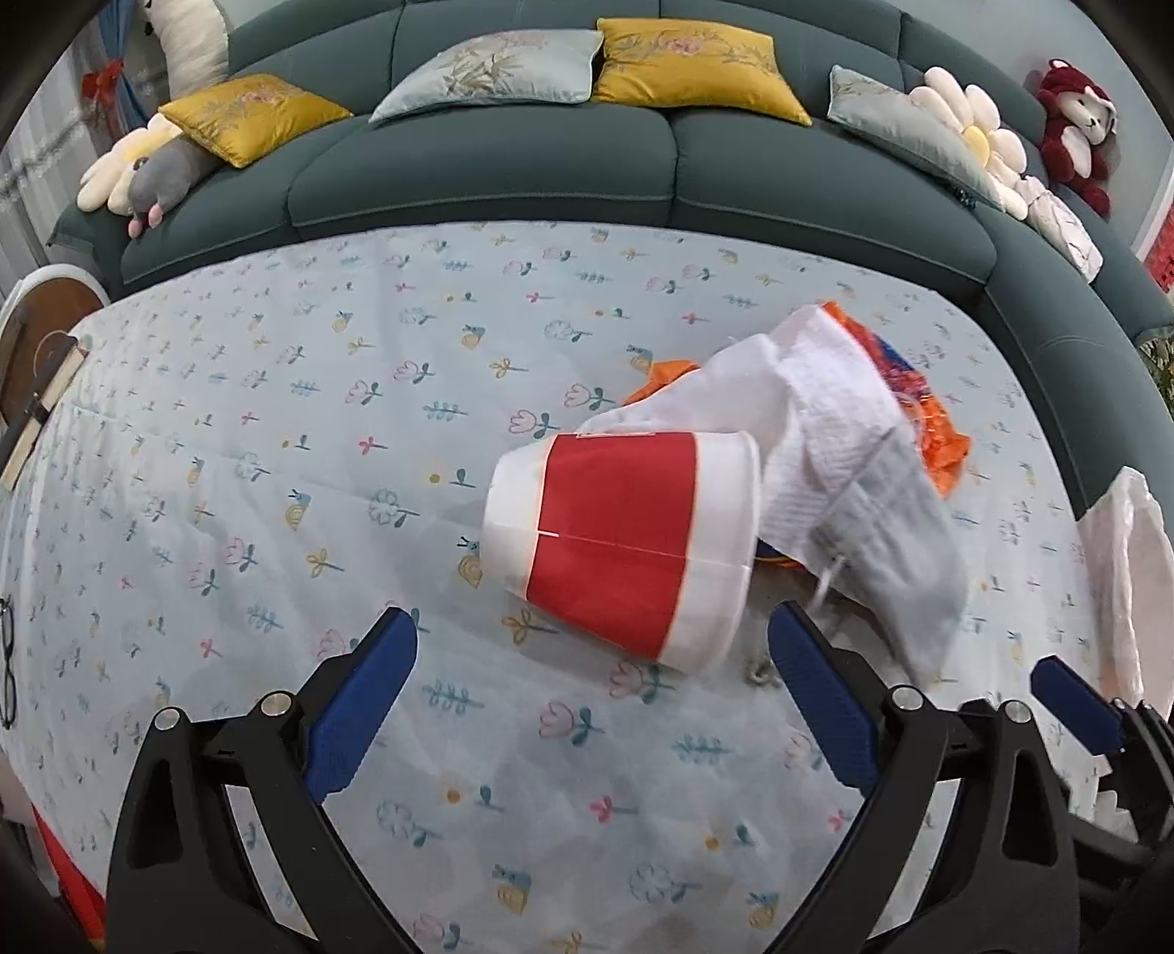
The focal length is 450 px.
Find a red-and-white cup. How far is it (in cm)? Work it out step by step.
Location: (626, 542)
Opposite edges: (484, 514), (753, 559)
Apparent span = √((753 − 484)² + (559 − 514)²) = 273 px
Real span ≈ 8.9 cm
Distance from the camera = focal length × real span / apparent span = 450 × 8.9 / 273 = 14.7 cm
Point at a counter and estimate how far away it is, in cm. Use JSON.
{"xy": [221, 457], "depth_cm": 20.1}
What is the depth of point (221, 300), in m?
0.283
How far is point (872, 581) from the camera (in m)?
0.144
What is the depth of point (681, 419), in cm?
16.3
